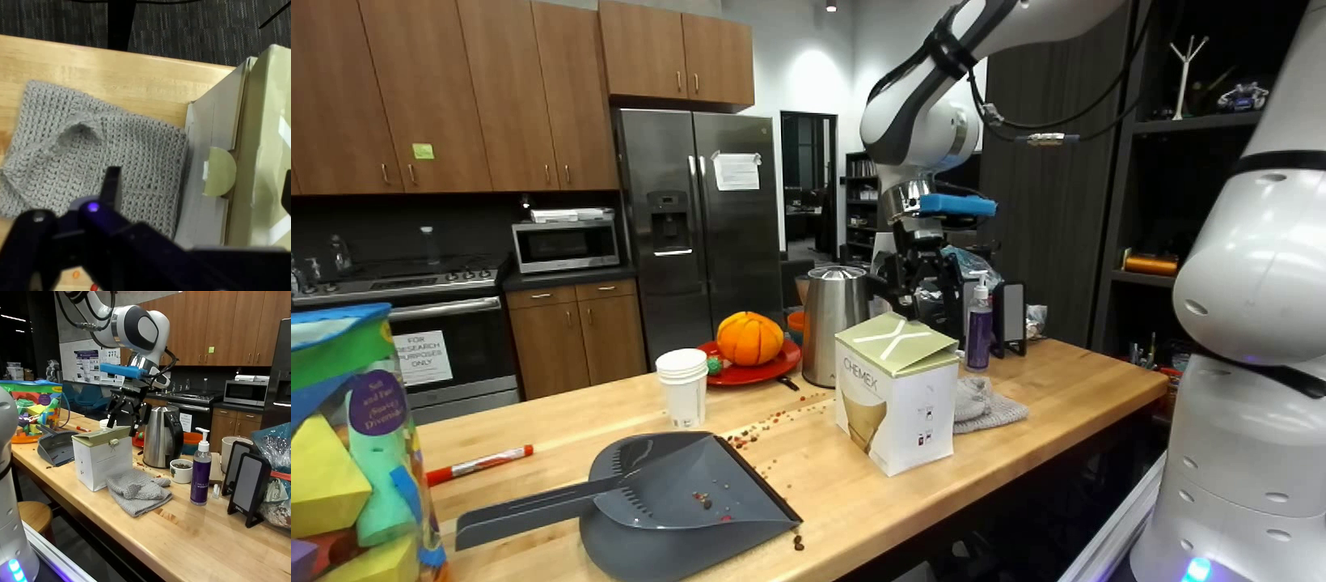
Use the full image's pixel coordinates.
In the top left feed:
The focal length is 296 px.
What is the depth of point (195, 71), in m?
0.35
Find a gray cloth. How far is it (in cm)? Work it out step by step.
Location: (92, 166)
Opposite edges: (8, 147), (184, 174)
Apparent size = sqrt((184 - 8)^2 + (174 - 147)^2) = 178 px
Actual size ≈ 18.5 cm
Distance = focal length * actual size / apparent size = 296 * 18.5 / 178 = 30.8 cm
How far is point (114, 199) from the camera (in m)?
0.12
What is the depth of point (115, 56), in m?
0.34
